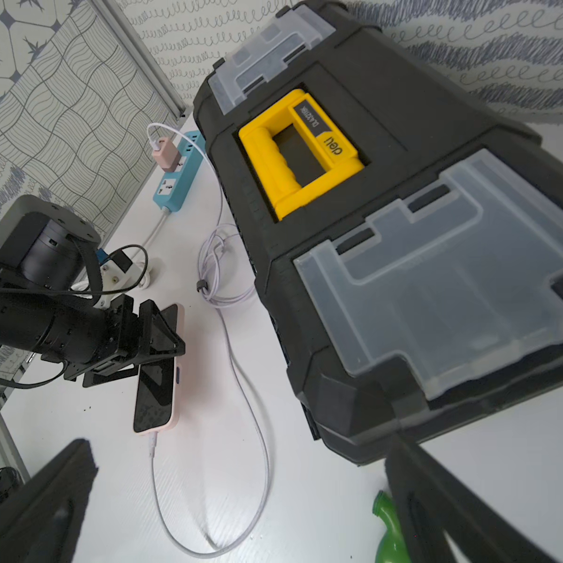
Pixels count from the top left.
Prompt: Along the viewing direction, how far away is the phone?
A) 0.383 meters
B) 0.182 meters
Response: A

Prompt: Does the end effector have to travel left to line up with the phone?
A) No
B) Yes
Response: B

